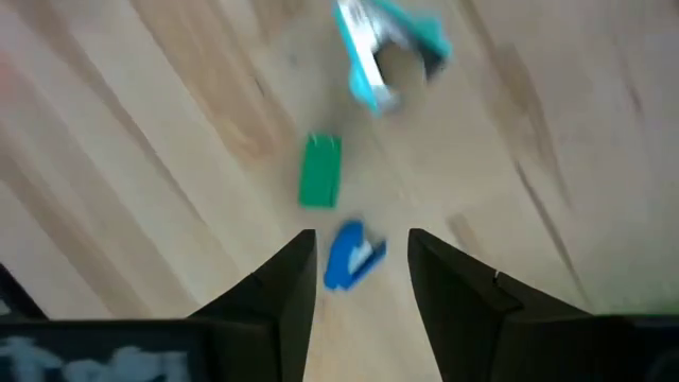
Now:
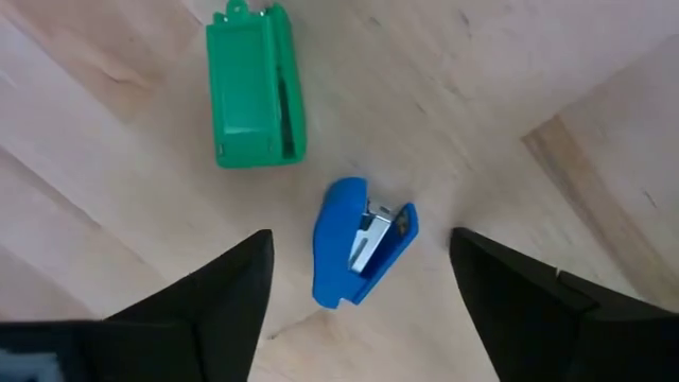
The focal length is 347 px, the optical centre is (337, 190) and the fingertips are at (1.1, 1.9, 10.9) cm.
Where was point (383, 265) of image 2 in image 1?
[364, 273]
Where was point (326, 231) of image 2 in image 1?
[337, 248]
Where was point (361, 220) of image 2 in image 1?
[357, 243]
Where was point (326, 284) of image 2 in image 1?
[333, 276]
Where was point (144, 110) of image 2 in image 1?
[257, 165]
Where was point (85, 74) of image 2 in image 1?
[230, 139]
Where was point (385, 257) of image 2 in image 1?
[366, 268]
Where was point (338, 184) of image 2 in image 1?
[348, 225]
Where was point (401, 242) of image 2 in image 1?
[376, 260]
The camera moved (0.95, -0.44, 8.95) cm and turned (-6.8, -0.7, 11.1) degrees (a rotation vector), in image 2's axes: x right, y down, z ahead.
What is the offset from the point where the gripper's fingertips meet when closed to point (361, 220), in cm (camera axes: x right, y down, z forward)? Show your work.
Match in image 1: (357, 243)
Lens distortion: small
With the camera's turn undone = (357, 243) rotated by (6.8, 0.7, -11.1) degrees = (367, 197)
Shift in y = 197 - 220 = -23 px
Pixels from centre = 197 - 190 = 7 px
Depth = (focal length * move down - pixels from centre * move ahead) / shift = (347 * (-0.44) - 7 * 8.95) / (-23) = (-152.68 - 62.65) / (-23) = -215.33 / (-23) = 9.4 cm
Right of the camera = (x - centre x) * depth / focal length = (361 - 337) * 9.4 / 347 = 0.7 cm
Down from the camera = (y - centre y) * depth / focal length = (220 - 190) * 9.4 / 347 = 0.8 cm
From the fingertips = (right, down, depth) - fingertips = (0.7, 0.8, 9.4) - (1.1, 1.9, 10.9) = (-0.4, -1.1, -1.5) cm
Is that point where the fingertips would close? maybe
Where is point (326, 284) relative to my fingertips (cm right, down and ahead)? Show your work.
Match in image 1: (333, 276)
Lens distortion: small
With the camera's turn undone = (333, 276) rotated by (6.8, 0.7, -11.1) degrees = (350, 232)
Shift in y = 232 - 284 = -52 px
Pixels from centre = 232 - 190 = 42 px
Depth = (focal length * move down - pixels from centre * move ahead) / shift = (347 * (-0.44) - 42 * 8.95) / (-52) = (-152.68 - 375.9) / (-52) = -528.58 / (-52) = 10.2 cm
Right of the camera = (x - centre x) * depth / focal length = (326 - 337) * 10.2 / 347 = -0.3 cm
Down from the camera = (y - centre y) * depth / focal length = (284 - 190) * 10.2 / 347 = 2.8 cm
From the fingertips = (right, down, depth) - fingertips = (-0.3, 2.8, 10.2) - (1.1, 1.9, 10.9) = (-1.4, 0.9, -0.7) cm
Is that point where the fingertips would close? yes
